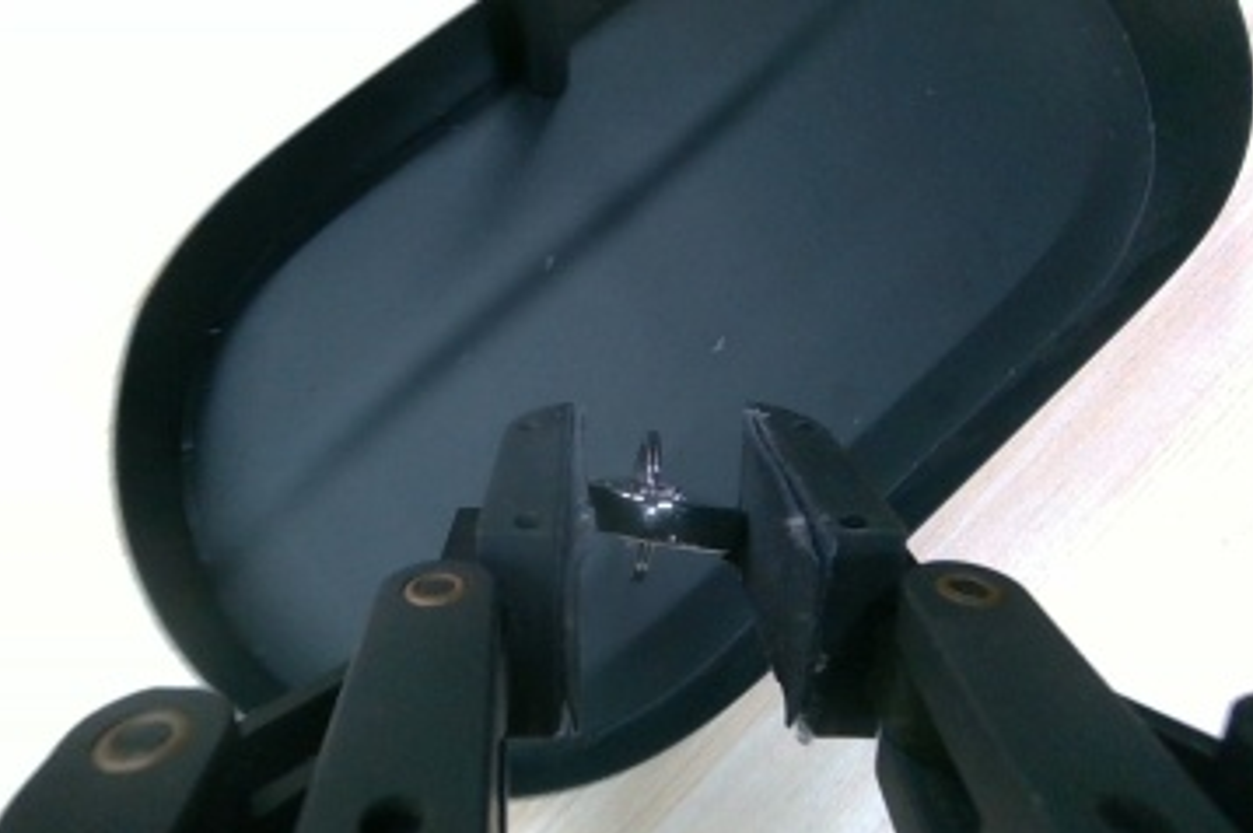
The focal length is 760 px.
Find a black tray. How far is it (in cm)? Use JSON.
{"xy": [838, 208], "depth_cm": 20.5}
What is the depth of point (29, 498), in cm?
18.0
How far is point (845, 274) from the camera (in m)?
0.20
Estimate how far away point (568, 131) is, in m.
0.20
